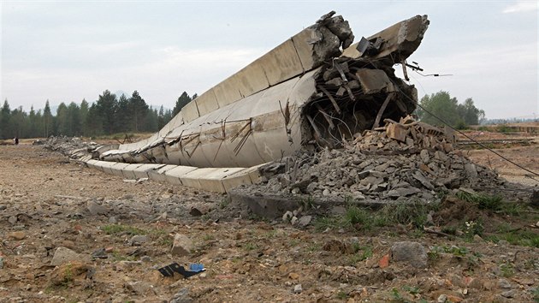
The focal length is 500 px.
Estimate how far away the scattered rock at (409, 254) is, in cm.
429.5
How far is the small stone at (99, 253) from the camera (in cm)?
492.2
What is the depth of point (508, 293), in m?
3.463
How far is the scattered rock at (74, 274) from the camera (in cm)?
398.4
